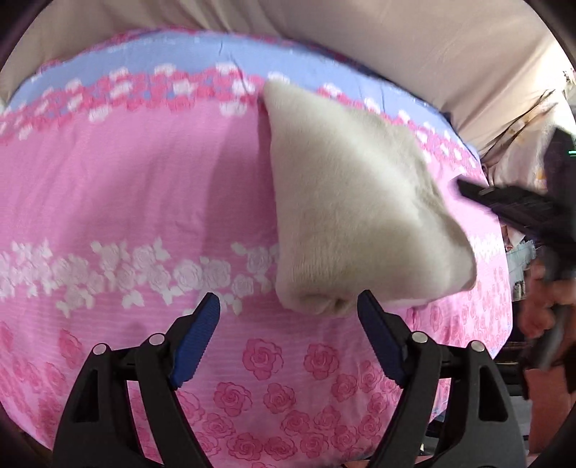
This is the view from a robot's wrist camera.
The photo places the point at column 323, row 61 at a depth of 15.1 inches.
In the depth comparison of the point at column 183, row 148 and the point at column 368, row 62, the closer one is the point at column 183, row 148.
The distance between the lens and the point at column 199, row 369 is 5.8 inches.
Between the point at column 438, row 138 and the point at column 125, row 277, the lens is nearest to the point at column 125, row 277.
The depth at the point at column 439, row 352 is 2.4 inches.
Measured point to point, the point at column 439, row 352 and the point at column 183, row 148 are 10.4 inches apart.
